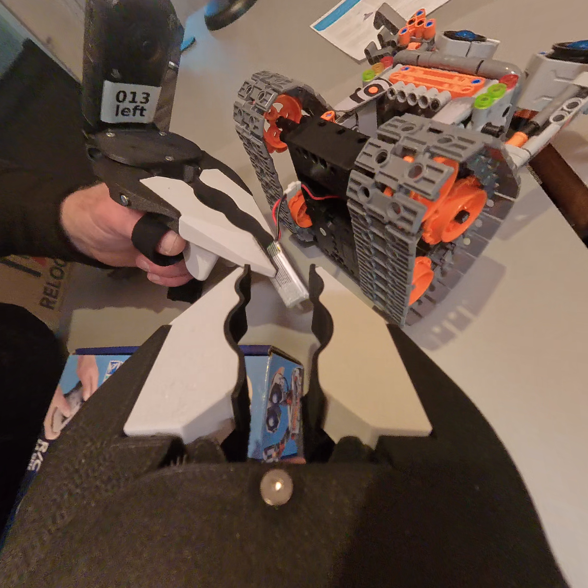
1. Which is nearest the camera out of the spot at (516, 325) and the spot at (343, 48)?
[A] the spot at (343, 48)
[B] the spot at (516, 325)
B
2. Which is nearest the camera out of the spot at (494, 165) and the spot at (200, 203)?
[A] the spot at (200, 203)
[B] the spot at (494, 165)
B
3. Which is nearest the camera out of the spot at (101, 152) and the spot at (99, 367)?
[A] the spot at (101, 152)
[B] the spot at (99, 367)
A
4. Checking: how far is the spot at (516, 325) from the spot at (200, 203)?
[A] 8.5 in
[B] 35.6 in
[C] 17.4 in
[D] 72.8 in
A
5. Measure the straight-line distance from the spot at (101, 152) to the spot at (377, 301).
[A] 8.2 in
[B] 12.9 in
[C] 20.2 in
A
